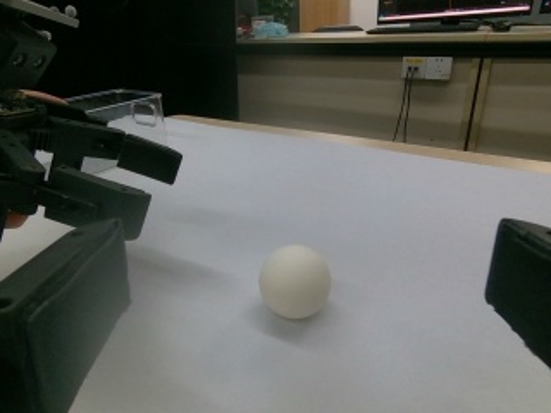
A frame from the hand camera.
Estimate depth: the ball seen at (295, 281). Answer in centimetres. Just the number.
19.3
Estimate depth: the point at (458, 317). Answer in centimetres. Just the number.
20.8
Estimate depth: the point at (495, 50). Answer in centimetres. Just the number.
129.3
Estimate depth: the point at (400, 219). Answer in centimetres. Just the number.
30.7
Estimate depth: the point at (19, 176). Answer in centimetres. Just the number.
14.8
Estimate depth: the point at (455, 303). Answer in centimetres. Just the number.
21.7
